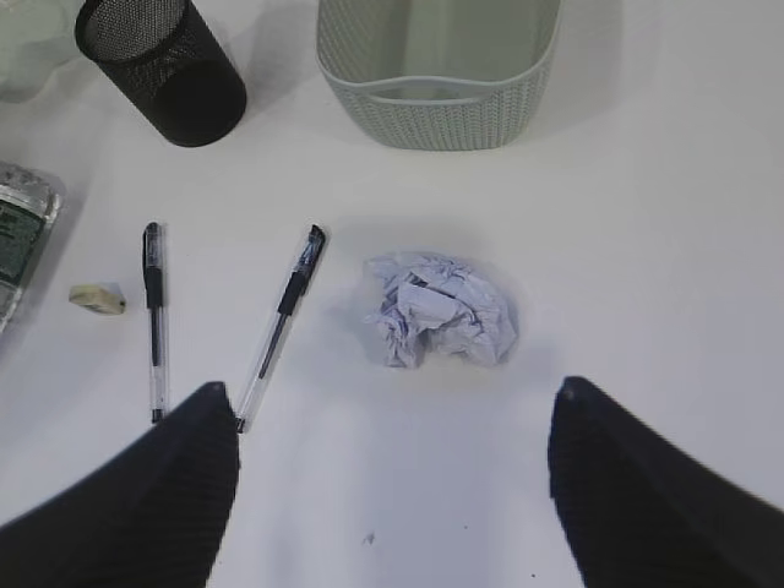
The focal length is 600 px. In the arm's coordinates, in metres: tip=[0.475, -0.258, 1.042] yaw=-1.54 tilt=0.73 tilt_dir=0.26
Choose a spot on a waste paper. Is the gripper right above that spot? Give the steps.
Waste paper: at (441, 312)
Where the gripper would land: (465, 428)
Gap right in the image ≈ -0.009 m
Gap up in the image ≈ 0.065 m
Image right, in the arm's axes = (cos(yaw), sin(yaw)) = (cos(-1.54), sin(-1.54)) = (0.031, -1.000)
Image up, in the arm's axes = (-sin(yaw), cos(yaw)) = (1.000, 0.031)
Move = gap right * image right + gap up * image up = -0.009 * (0.031, -1.000) + 0.065 * (1.000, 0.031) = (0.065, 0.011) m
New position = tip + move = (0.475, -0.258) + (0.065, 0.011) = (0.540, -0.247) m
Length of the move = sqrt(0.065^2 + 0.011^2) = 0.066 m
Lined up (within 0.02 m)? 0.066 >= 0.02, so no
